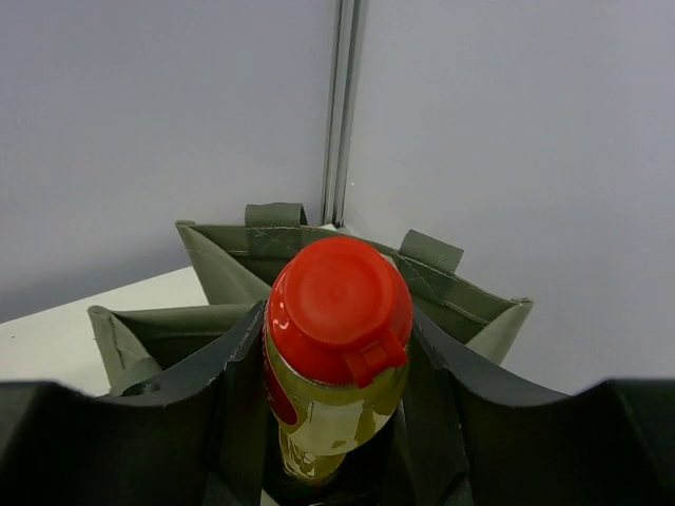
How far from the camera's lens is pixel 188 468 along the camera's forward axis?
60 millimetres

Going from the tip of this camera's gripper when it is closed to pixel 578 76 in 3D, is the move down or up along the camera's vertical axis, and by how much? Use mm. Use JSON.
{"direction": "up", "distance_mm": 162}

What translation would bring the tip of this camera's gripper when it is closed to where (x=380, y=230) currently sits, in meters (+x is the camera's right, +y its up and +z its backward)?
(0.063, 0.062, -0.506)

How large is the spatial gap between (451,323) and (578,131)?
19.2cm

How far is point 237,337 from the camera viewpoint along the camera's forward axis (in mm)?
106

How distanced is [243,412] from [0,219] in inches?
22.38

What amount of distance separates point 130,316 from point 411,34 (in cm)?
41.7

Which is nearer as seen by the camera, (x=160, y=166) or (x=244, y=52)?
(x=244, y=52)

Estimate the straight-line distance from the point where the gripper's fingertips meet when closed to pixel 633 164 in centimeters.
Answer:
28.5

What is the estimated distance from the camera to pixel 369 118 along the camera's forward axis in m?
0.586

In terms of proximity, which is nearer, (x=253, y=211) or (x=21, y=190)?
(x=253, y=211)

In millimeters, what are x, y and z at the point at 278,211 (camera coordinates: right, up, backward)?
(-46, 34, -306)

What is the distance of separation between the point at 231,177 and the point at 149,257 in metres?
0.181

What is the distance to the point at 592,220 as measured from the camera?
34.7 centimetres

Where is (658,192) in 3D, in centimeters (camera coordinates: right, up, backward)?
(23.0, 4.7, -29.7)

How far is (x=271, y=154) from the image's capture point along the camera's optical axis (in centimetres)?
62.5

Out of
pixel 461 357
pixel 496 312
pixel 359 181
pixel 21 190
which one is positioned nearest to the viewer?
pixel 461 357

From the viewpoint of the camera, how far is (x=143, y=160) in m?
0.532

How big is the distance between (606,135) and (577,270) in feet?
0.397

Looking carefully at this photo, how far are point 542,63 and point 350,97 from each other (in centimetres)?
30.5

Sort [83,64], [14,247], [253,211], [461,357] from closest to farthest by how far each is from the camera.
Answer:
[461,357], [253,211], [83,64], [14,247]

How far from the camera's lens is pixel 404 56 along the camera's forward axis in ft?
1.585

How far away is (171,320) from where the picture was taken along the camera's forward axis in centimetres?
23.8

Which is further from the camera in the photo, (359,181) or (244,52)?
(359,181)

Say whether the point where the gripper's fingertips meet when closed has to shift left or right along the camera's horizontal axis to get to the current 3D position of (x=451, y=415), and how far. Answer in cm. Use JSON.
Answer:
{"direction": "right", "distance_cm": 2.1}

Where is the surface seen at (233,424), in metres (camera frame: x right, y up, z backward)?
(-0.021, -0.033, -0.081)

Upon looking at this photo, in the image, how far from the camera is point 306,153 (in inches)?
25.81
